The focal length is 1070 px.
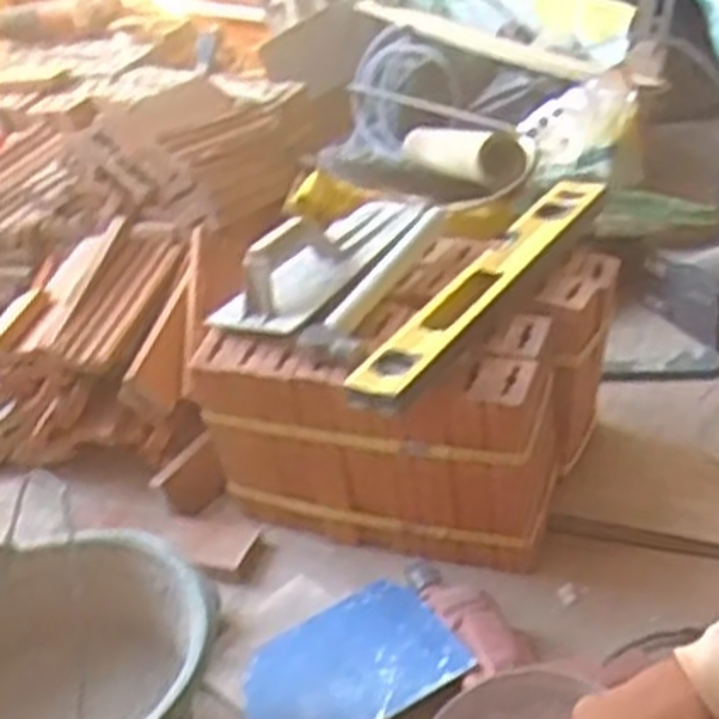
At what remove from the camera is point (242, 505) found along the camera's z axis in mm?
1183

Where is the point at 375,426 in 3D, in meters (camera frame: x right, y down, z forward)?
(0.016, 0.065, 1.025)

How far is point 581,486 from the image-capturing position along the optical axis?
1.137 metres

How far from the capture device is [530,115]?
5.385 feet

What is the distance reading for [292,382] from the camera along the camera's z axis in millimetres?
1033

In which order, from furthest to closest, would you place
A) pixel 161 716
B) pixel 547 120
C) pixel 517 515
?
pixel 547 120 → pixel 517 515 → pixel 161 716

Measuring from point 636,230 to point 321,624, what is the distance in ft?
2.246

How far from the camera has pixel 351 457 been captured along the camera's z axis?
1068 mm

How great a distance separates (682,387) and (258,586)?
556mm

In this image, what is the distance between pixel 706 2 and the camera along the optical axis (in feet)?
5.700

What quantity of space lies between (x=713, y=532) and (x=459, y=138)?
69.6 cm

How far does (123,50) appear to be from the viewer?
192.6cm

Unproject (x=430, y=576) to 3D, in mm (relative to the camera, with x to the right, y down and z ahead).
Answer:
(70, 213, 1043)

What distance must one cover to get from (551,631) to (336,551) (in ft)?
0.839

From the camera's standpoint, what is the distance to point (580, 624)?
0.998 meters

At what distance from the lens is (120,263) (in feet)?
4.470

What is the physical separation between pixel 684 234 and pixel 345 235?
0.516 meters

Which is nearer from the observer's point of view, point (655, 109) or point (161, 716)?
point (161, 716)

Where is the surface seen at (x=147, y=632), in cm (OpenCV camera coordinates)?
(-18.7, 24.3, 96.1)

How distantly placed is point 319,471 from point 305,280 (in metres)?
0.198

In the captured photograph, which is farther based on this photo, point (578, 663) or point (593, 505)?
point (593, 505)

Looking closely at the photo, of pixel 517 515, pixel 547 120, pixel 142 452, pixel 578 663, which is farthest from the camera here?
pixel 547 120

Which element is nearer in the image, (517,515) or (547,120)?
(517,515)
